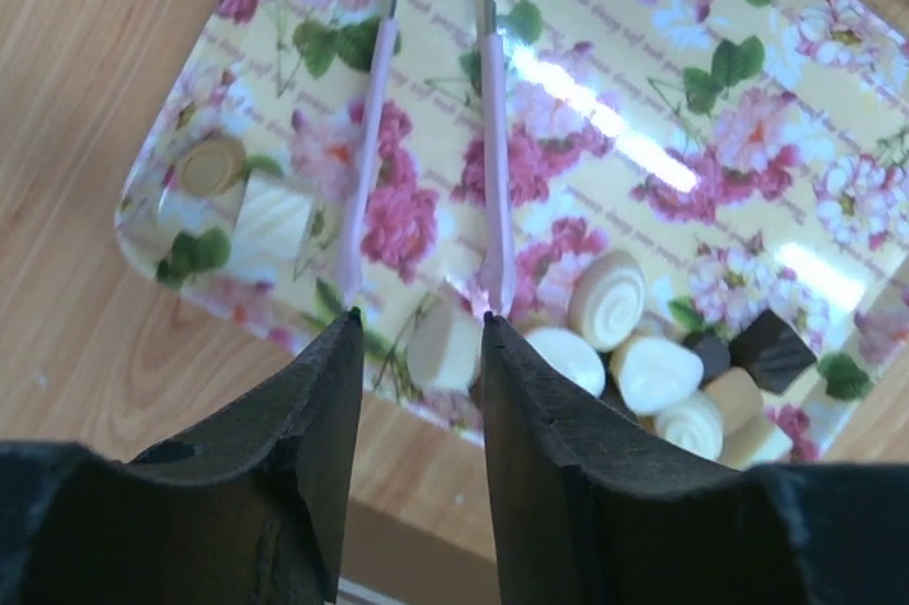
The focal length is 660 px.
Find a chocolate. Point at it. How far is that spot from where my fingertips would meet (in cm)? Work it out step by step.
Where the fingertips would meet: at (420, 325), depth: about 14.9 cm
Chocolate: at (773, 355), depth: about 26.1 cm
Forward = object depth - fingertip depth = 26.1 - 14.9 = 11.2 cm
Right of the fingertips: about 14.1 cm
Down from the fingertips: about 2.5 cm
Straight-line distance = sqrt(forward^2 + right^2 + down^2) = sqrt(11.2^2 + 14.1^2 + 2.5^2) = 18.2 cm
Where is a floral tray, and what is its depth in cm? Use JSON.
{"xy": [751, 144], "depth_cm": 25.4}
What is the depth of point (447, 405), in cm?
25.8
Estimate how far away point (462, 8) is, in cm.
23.0
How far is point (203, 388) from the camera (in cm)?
25.6
